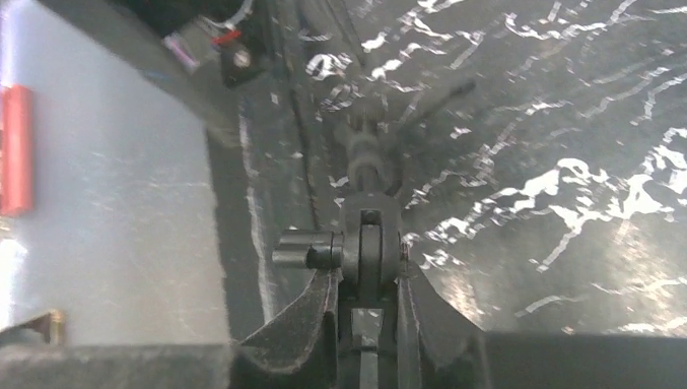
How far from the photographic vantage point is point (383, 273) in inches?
4.83

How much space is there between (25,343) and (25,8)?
58.4 centimetres

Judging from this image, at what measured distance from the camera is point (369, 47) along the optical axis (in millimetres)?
449

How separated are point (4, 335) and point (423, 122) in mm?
639

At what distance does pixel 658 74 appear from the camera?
31.4 cm

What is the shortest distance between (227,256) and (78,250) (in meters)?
0.26

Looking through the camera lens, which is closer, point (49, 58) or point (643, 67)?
point (643, 67)

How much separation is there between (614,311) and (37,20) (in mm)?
944

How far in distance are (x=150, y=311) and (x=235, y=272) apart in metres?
0.13

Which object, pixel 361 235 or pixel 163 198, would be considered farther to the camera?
pixel 163 198

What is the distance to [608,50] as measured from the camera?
336mm

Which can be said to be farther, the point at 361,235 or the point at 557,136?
the point at 557,136

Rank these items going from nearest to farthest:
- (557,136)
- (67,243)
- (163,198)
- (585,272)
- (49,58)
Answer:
(585,272) < (557,136) < (163,198) < (67,243) < (49,58)

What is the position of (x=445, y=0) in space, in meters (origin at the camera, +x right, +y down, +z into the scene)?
(0.098, -0.184, 0.417)

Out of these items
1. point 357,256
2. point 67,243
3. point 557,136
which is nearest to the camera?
point 357,256

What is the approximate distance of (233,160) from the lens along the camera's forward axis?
0.51m

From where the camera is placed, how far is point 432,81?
0.41 m

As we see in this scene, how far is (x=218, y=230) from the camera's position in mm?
494

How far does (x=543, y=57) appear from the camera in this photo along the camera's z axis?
1.180 ft

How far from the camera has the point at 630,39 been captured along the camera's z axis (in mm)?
329

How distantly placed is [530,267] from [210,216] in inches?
13.46

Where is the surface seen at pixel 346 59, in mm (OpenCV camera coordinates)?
(4, -139, 460)

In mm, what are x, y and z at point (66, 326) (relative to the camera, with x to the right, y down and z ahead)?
(-357, 171, 588)
